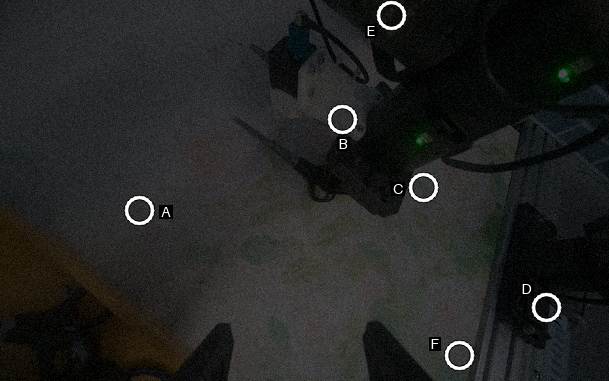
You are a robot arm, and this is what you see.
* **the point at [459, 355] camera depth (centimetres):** 25.3
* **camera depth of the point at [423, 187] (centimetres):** 31.1
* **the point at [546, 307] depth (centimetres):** 28.5
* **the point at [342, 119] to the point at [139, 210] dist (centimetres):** 20.5
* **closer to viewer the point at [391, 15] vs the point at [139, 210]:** point at [391, 15]
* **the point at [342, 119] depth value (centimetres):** 16.4
